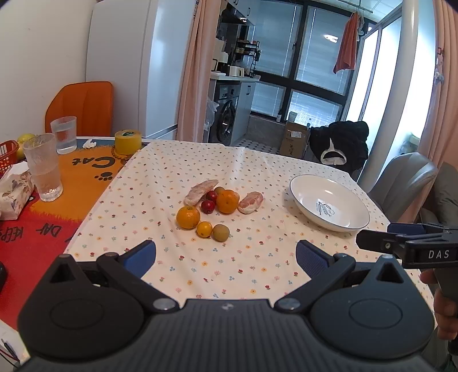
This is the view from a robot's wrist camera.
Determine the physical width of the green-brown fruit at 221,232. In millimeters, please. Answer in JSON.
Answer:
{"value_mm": 28}
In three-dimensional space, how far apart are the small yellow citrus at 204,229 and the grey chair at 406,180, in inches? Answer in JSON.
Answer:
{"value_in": 49.6}
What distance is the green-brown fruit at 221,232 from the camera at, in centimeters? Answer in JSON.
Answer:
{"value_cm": 33.2}
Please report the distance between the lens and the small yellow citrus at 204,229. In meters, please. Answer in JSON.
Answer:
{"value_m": 0.333}
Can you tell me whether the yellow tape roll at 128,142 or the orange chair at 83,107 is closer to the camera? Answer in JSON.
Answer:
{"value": "yellow tape roll"}
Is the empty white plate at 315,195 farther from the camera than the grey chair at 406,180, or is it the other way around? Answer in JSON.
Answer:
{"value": "grey chair"}
